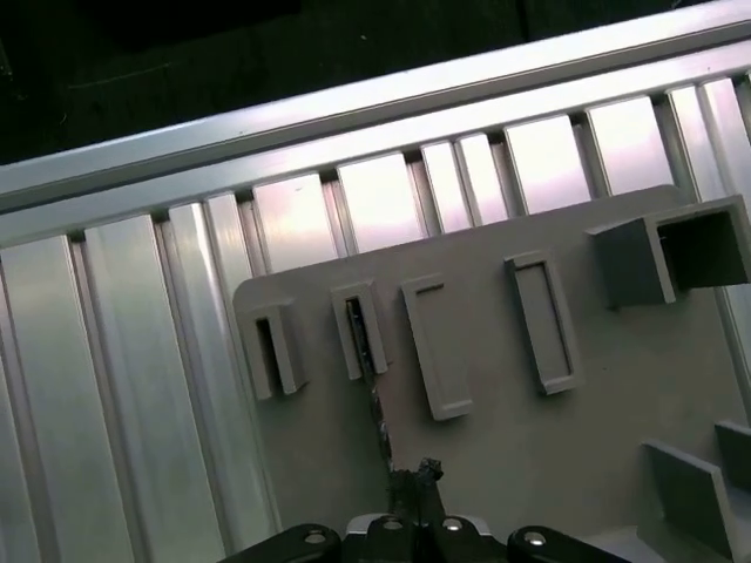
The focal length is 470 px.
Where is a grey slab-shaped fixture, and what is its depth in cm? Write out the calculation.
Pixel: (533, 270)
Edges: (529, 252), (563, 390)
Span in pixels = √((563 − 529)² + (390 − 252)²) = 142 px
Real span ≈ 5.9 cm
Depth = focal length × real span / span in pixels = 470 × 5.9 / 142 = 19.5 cm
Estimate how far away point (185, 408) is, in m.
0.206
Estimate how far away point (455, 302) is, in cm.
20.4
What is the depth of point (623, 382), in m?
0.203
